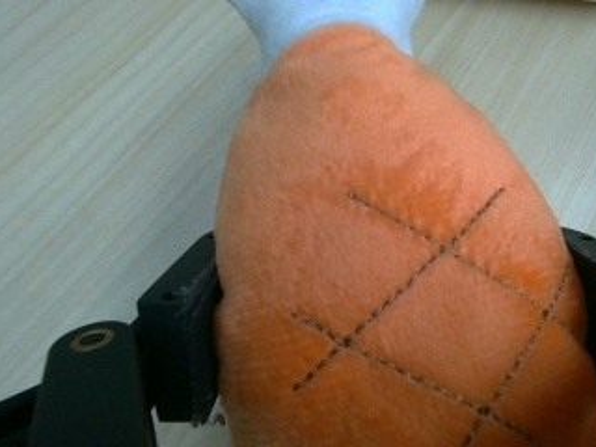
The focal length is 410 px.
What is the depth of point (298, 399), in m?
0.063
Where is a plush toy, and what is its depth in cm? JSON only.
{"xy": [399, 319], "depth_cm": 6.4}
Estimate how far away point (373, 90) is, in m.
0.073
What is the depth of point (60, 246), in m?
0.133
